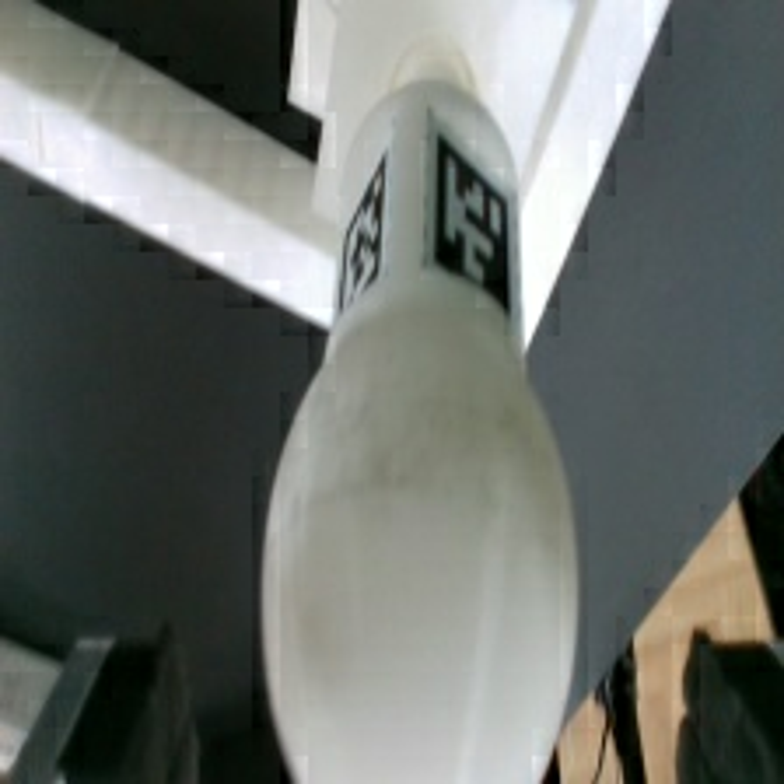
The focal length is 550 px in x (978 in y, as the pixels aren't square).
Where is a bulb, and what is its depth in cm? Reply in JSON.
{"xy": [414, 526], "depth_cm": 8.3}
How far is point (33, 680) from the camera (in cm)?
40.1
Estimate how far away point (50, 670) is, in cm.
40.6
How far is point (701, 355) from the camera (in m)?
0.259
